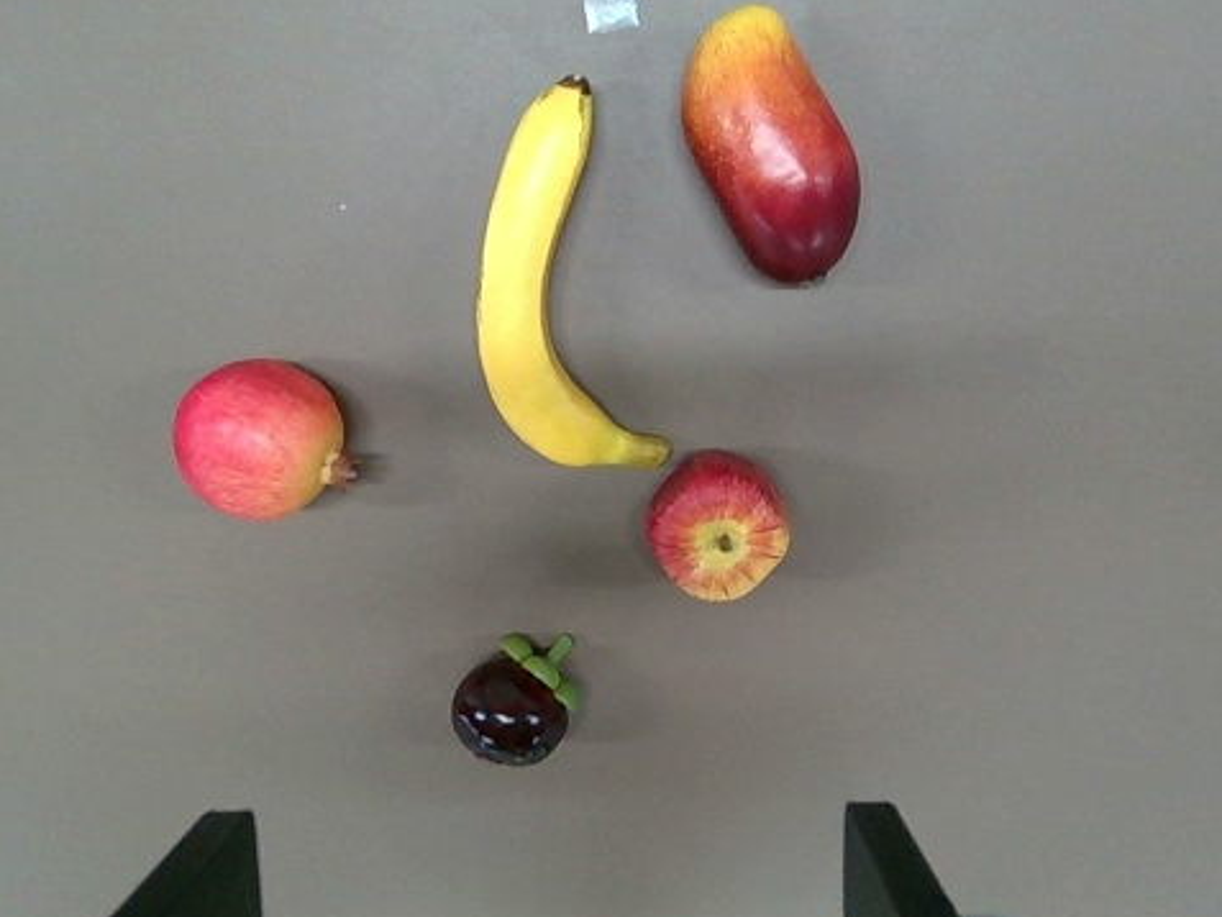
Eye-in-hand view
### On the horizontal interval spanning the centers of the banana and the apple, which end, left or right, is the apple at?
right

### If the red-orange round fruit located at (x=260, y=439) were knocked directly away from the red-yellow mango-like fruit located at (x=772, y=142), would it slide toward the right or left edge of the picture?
left

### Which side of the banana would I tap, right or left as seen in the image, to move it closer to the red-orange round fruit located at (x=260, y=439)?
right

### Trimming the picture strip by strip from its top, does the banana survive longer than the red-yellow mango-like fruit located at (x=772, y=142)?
yes

